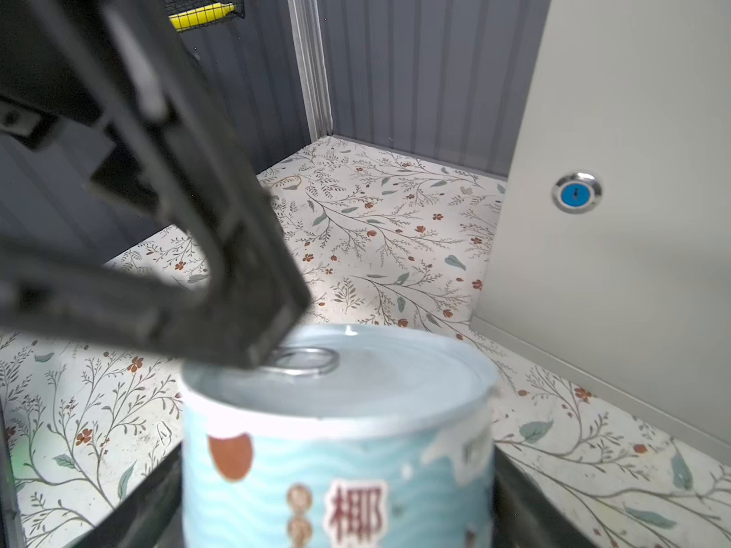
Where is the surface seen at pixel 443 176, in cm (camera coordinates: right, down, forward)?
(14.0, -16.7, 57.4)

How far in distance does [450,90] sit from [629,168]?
455 mm

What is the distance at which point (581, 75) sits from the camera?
17.7 centimetres

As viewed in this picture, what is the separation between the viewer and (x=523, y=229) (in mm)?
249

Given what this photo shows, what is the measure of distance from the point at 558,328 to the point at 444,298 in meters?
0.125

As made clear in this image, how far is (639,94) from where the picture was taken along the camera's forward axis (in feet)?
0.556

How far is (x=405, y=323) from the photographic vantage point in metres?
0.363

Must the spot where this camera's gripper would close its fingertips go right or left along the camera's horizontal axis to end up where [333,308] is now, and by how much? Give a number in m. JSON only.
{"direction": "left", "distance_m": 0.033}

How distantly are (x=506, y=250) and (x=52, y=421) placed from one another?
48.3 centimetres

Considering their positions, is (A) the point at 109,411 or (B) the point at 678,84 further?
(A) the point at 109,411

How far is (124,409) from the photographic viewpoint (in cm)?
30.9

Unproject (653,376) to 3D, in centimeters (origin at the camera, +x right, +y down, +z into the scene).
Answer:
(21.6, 7.3, 25.6)

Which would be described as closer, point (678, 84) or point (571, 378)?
point (678, 84)

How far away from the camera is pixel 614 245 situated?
217 millimetres

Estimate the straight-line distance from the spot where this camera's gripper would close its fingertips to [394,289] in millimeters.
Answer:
310

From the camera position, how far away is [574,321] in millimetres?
269

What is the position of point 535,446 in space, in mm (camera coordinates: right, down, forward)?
(140, 134, 273)

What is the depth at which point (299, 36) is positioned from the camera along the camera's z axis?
654 mm

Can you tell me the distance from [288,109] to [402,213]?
0.418 m

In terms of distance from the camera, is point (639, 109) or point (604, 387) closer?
point (639, 109)

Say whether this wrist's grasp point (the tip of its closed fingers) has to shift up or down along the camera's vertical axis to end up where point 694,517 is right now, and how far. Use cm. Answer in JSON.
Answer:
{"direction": "down", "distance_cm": 10.9}

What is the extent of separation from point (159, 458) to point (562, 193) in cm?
39.0

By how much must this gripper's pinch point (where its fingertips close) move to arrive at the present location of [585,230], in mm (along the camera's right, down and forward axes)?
(158, -76, 128)

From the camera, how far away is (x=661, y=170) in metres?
0.182

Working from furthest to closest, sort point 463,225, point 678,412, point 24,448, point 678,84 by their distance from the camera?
point 463,225
point 24,448
point 678,412
point 678,84

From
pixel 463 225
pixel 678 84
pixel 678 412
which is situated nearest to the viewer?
pixel 678 84

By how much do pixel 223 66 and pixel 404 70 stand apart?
34.9 cm
